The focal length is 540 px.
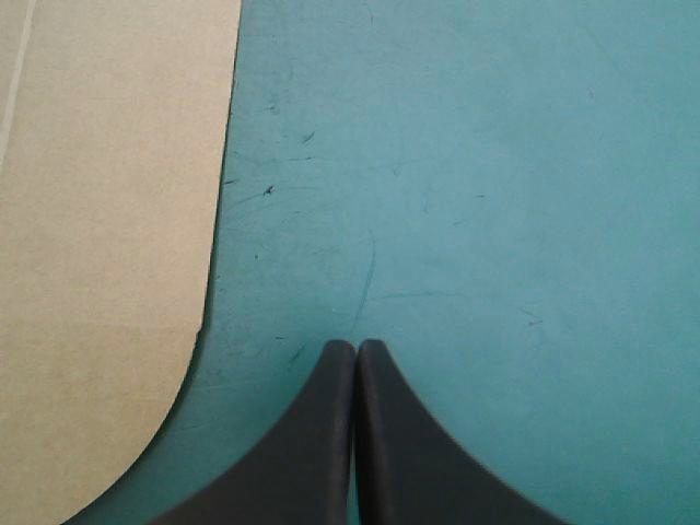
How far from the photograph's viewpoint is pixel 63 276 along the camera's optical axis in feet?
0.780

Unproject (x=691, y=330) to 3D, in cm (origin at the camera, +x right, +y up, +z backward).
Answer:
(15.9, -4.3, -25.3)

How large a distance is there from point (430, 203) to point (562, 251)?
6.6 cm

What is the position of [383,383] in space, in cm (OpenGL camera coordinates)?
(0.6, -2.6, -9.7)

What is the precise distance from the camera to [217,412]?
0.233 meters

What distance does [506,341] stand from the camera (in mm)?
247

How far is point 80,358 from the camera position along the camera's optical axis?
23.2 centimetres

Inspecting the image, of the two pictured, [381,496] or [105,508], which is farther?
[105,508]

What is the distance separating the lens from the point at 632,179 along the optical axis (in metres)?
0.266

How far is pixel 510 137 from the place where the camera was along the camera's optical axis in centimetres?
26.7

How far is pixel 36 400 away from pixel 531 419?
211 millimetres

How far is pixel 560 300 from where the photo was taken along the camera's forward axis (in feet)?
0.828

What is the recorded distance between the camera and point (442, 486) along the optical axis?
6.8 cm

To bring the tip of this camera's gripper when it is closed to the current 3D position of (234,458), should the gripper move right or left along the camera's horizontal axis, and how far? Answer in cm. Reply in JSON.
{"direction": "left", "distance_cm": 4.9}

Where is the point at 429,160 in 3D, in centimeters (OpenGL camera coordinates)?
(3.9, 3.7, -26.2)

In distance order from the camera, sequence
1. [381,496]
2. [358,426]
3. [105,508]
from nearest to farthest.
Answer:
1. [381,496]
2. [358,426]
3. [105,508]

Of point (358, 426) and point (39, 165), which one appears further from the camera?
point (39, 165)

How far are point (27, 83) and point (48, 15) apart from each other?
0.035 m

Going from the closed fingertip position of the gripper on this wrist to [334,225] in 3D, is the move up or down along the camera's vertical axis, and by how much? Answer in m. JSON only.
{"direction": "up", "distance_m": 0.037}

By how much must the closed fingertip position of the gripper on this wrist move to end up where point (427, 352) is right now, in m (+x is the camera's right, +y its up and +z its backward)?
(0.034, -0.020, -0.122)

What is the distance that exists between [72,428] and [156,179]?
0.364 ft

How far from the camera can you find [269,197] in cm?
25.3

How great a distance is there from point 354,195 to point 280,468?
0.192 metres

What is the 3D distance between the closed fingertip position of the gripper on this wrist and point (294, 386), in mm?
122

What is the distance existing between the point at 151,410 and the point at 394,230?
0.432 feet

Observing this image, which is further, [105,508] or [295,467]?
[105,508]

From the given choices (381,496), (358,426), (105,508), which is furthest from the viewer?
(105,508)
